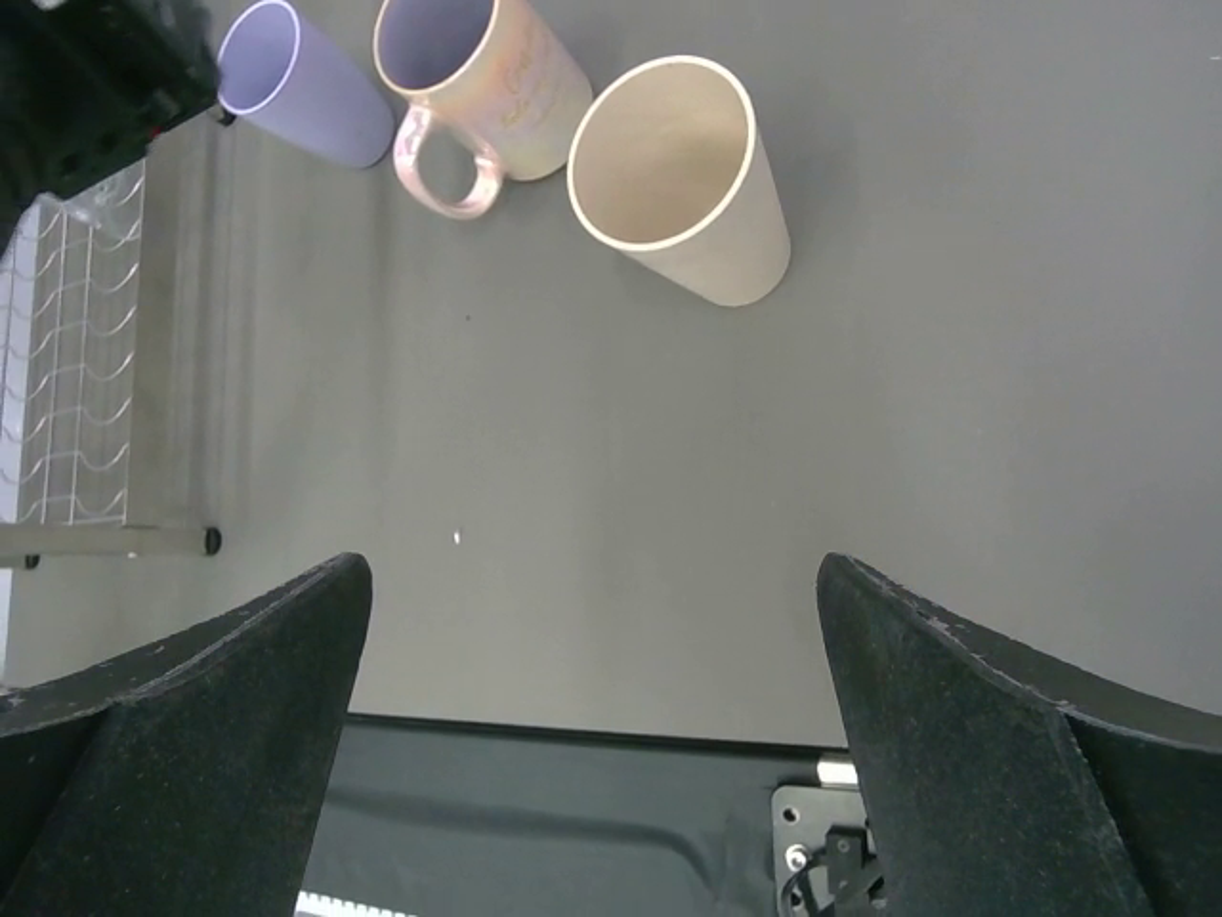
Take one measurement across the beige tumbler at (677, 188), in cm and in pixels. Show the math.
Actual span ≈ 8.6 cm
Edge pixels: (577, 217), (768, 163)
Apparent span = sqrt((768 - 577)^2 + (217 - 163)^2) = 198 px
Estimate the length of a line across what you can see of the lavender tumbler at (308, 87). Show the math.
Actual span ≈ 7.1 cm
Edge pixels: (284, 138), (331, 42)
Apparent span = sqrt((331 - 284)^2 + (138 - 42)^2) = 107 px
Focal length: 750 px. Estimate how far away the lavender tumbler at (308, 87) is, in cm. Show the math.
Distance = focal length * actual span / apparent span = 750 * 7.1 / 107 = 49.8 cm
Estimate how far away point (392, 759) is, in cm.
50.2
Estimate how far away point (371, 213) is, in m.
0.570
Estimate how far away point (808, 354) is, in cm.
41.2
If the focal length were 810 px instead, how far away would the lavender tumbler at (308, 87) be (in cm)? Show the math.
Distance = focal length * actual span / apparent span = 810 * 7.1 / 107 = 53.7 cm
